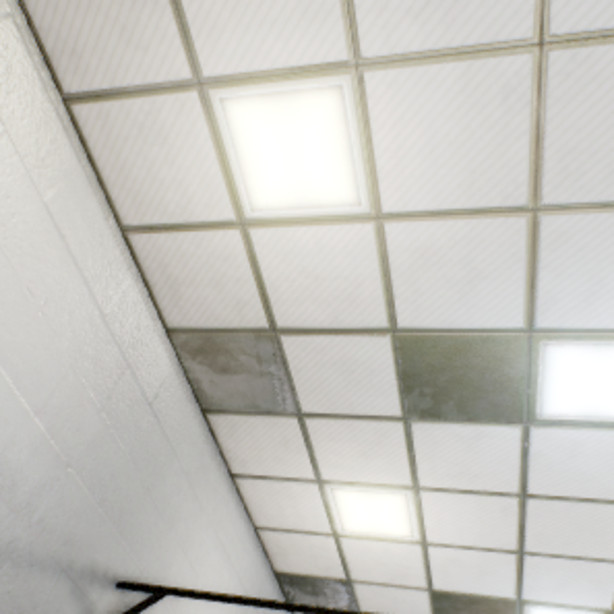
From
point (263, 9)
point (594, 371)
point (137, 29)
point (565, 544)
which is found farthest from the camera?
point (565, 544)

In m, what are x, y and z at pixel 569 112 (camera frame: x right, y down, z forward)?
(1.31, -0.94, 3.42)

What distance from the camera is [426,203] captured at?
3913mm

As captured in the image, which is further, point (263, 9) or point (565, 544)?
point (565, 544)

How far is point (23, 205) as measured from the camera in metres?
3.73

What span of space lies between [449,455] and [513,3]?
330 cm

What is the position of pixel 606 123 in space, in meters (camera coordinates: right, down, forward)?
(1.50, -0.89, 3.40)

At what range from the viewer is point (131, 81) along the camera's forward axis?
3902 mm

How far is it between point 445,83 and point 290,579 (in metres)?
5.69

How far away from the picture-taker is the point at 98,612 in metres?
4.15

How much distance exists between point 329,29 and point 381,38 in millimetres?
260

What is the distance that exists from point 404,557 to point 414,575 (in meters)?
0.35

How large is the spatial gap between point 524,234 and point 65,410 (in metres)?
2.90

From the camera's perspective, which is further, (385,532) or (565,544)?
(385,532)

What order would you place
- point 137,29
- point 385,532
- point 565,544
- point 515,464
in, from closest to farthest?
point 137,29 → point 515,464 → point 565,544 → point 385,532

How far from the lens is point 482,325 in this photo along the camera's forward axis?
435cm

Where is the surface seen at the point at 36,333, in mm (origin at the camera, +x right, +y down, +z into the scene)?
(-1520, 174, 3759)

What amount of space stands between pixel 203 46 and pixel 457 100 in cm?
136

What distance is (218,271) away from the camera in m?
4.61

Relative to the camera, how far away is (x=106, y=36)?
3.78 metres

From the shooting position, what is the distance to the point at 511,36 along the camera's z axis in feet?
10.8

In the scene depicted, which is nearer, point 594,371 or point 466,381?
point 594,371

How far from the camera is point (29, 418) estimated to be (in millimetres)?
3670
